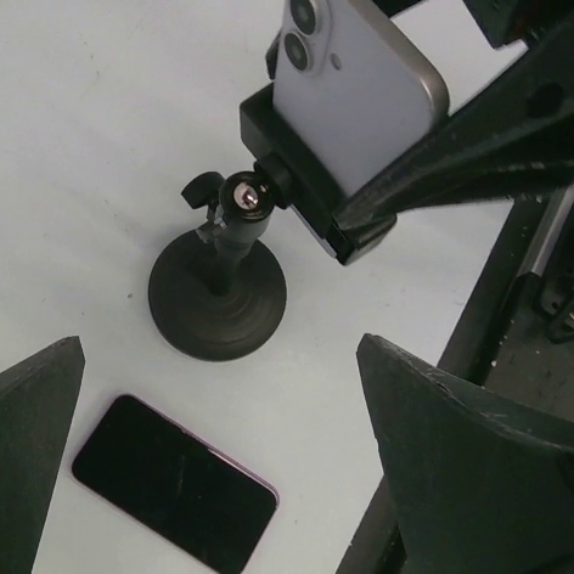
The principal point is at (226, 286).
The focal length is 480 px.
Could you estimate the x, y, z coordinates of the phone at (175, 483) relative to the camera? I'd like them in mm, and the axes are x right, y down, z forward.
[-37, 144, 347]

